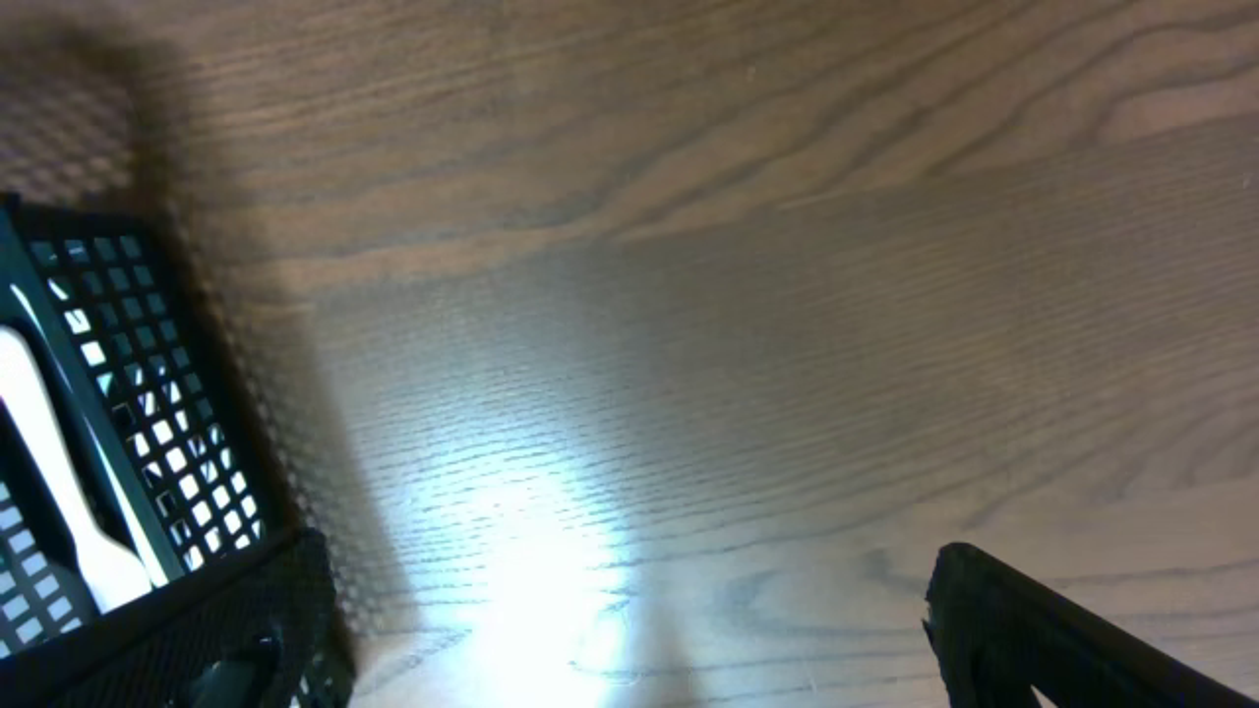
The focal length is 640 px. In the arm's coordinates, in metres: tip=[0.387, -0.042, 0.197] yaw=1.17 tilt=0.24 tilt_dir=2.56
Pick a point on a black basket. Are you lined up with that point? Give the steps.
Black basket: at (89, 282)
Spot straight below the gripper: (606, 339)
Gap right in the image ~ -0.192 m
Gap up in the image ~ 0.031 m
Image right, in the arm's axes = (cos(yaw), sin(yaw)) = (cos(1.17), sin(1.17)) = (0.390, 0.921)
Image up, in the arm's axes = (-sin(yaw), cos(yaw)) = (-0.921, 0.390)
Move = gap right * image right + gap up * image up = -0.192 * (0.390, 0.921) + 0.031 * (-0.921, 0.390) = (-0.103, -0.165) m
Target = tip + move = (0.387, -0.042) + (-0.103, -0.165) = (0.284, -0.207) m
Length of the move = sqrt((-0.103)**2 + (-0.165)**2) = 0.195 m
Lined up (within 0.02 m)? 0.195 >= 0.02, so no
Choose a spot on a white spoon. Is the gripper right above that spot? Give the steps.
White spoon: at (111, 569)
Spot straight below the gripper: (606, 339)
Gap right in the image ~ -0.241 m
Gap up in the image ~ -0.113 m
Image right, in the arm's axes = (cos(yaw), sin(yaw)) = (cos(1.17), sin(1.17)) = (0.390, 0.921)
Image up, in the arm's axes = (-sin(yaw), cos(yaw)) = (-0.921, 0.390)
Move = gap right * image right + gap up * image up = -0.241 * (0.390, 0.921) + (-0.113) * (-0.921, 0.390) = (0.010, -0.266) m
Target = tip + move = (0.387, -0.042) + (0.010, -0.266) = (0.397, -0.308) m
Length of the move = sqrt(0.010**2 + (-0.266)**2) = 0.266 m
Lined up (within 0.02 m)? 0.266 >= 0.02, so no
